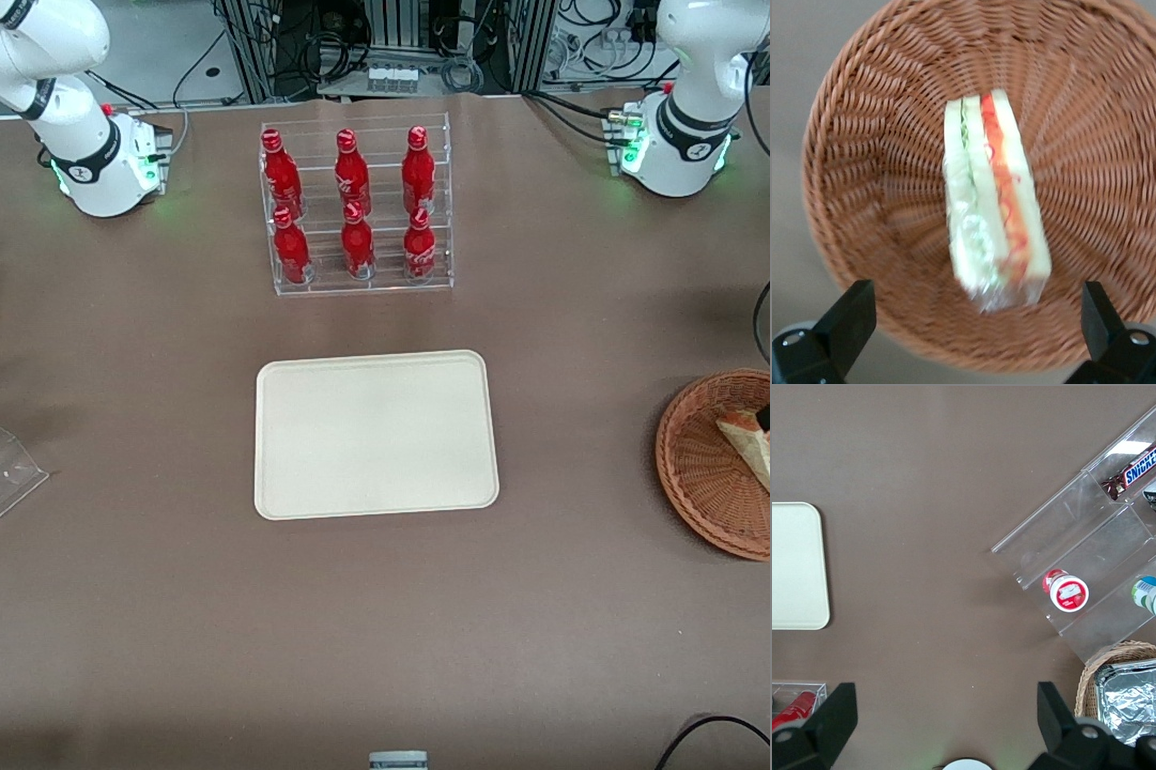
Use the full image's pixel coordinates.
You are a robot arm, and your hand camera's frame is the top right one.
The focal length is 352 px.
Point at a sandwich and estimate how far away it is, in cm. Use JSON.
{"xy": [991, 201], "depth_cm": 23.1}
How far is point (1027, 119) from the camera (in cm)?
28.8
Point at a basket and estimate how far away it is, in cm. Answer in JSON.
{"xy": [1122, 150], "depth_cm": 28.6}
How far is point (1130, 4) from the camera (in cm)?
23.3
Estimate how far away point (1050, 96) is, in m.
0.28
